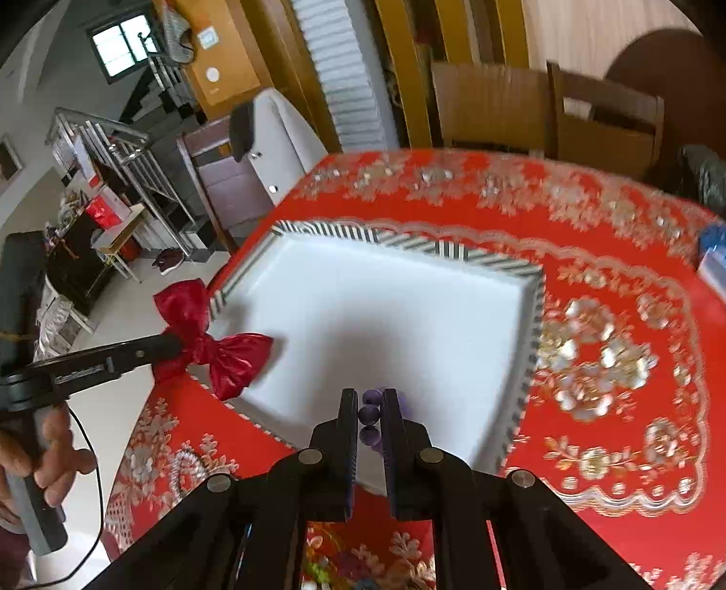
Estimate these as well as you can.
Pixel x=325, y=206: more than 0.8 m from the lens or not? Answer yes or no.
No.
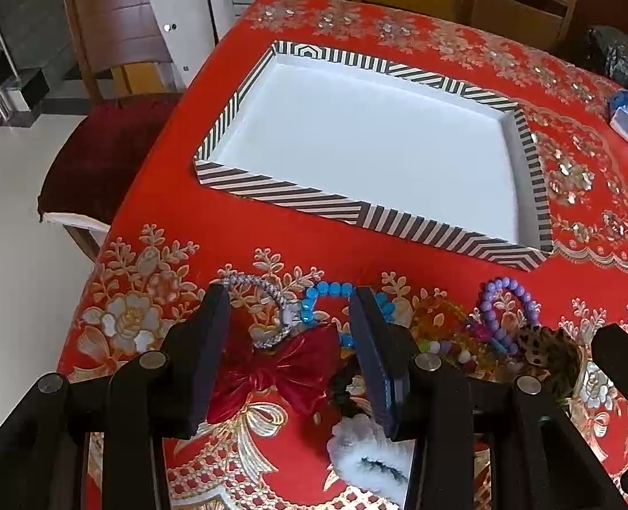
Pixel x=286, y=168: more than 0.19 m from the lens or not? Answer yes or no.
Yes.
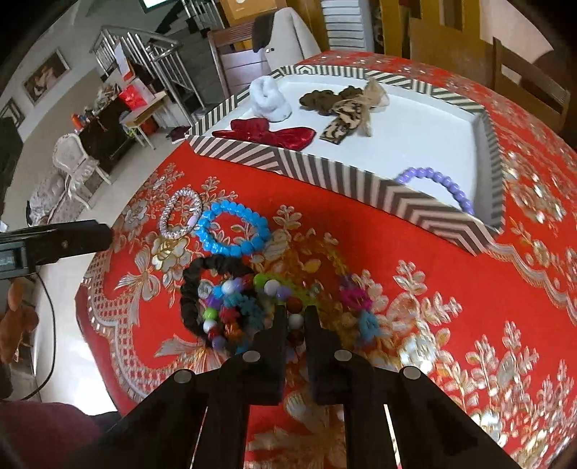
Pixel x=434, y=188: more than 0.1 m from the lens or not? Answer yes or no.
Yes.
